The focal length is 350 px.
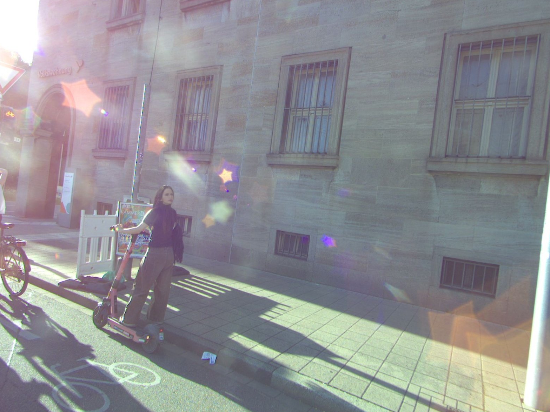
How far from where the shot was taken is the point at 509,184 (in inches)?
229

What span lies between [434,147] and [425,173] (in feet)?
1.56

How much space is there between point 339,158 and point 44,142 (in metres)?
12.5

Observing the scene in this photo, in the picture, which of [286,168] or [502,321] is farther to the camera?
[286,168]

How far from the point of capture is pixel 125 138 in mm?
10475

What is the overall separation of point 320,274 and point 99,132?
859cm

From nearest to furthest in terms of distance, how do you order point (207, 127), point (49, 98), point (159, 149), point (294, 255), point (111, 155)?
point (294, 255)
point (207, 127)
point (159, 149)
point (111, 155)
point (49, 98)

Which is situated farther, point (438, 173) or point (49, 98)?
point (49, 98)

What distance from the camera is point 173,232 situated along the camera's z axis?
4.00m

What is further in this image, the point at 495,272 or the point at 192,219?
the point at 192,219

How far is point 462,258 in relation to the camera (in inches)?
237

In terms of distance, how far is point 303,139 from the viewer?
7976mm

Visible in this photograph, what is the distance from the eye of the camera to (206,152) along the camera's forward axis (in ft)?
29.1

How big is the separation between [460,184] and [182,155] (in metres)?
6.51

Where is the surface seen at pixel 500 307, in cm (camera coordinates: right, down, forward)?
(362, 157, 569)

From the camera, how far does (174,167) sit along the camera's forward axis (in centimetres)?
945

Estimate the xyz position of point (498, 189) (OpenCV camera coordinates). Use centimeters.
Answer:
(367, -26, 587)

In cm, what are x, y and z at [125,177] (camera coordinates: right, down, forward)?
(-457, -83, 1042)

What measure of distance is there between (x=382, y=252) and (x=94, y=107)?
10267 mm

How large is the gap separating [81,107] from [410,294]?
11662 mm

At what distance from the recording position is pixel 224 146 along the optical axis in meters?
8.65

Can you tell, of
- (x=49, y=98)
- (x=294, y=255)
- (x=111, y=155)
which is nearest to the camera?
(x=294, y=255)

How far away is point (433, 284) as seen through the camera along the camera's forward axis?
243 inches
